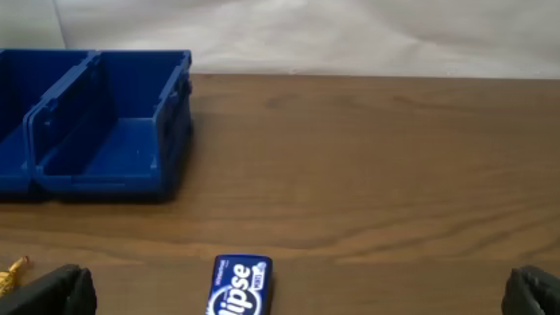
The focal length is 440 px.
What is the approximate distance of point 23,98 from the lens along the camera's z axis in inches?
19.25

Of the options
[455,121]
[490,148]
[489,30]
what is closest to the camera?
[490,148]

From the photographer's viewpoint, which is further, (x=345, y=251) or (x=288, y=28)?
(x=288, y=28)

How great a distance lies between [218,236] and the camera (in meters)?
0.352

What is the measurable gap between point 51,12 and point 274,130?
13.29 inches

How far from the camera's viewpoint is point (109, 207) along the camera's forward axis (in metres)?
0.382

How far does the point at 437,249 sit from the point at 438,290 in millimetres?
39

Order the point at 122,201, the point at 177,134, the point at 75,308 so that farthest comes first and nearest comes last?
the point at 177,134, the point at 122,201, the point at 75,308

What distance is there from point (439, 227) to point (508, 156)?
0.152 metres

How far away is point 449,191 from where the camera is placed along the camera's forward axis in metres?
0.399

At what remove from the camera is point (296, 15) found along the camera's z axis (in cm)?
56.7

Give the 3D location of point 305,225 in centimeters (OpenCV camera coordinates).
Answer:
(2.1, 5.5, 36.2)

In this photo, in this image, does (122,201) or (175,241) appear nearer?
(175,241)

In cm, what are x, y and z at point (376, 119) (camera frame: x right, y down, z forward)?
(11.4, -4.4, 51.1)

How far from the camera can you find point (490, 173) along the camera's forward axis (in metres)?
0.421

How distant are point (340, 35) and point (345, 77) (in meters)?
0.062

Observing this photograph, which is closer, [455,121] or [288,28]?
[455,121]

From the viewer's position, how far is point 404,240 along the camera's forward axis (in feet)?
1.136

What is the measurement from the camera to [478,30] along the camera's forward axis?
1.895 ft

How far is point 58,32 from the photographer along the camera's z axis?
585 millimetres

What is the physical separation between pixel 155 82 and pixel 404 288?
0.330 meters

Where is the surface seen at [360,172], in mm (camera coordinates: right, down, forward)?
(78, 14, 423)

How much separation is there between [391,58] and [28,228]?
18.50 inches
